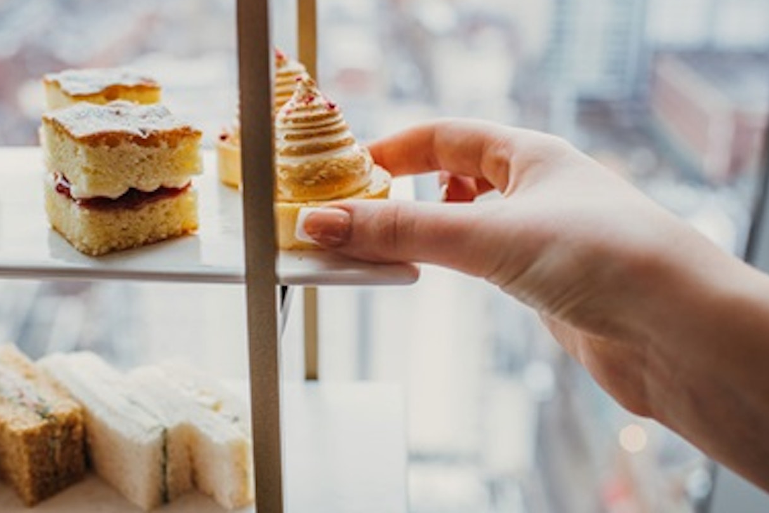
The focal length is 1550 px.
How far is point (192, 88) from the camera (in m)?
0.768
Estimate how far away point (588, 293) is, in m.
0.519
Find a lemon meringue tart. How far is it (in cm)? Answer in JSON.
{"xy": [318, 162], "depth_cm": 55.2}
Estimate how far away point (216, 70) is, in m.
0.791
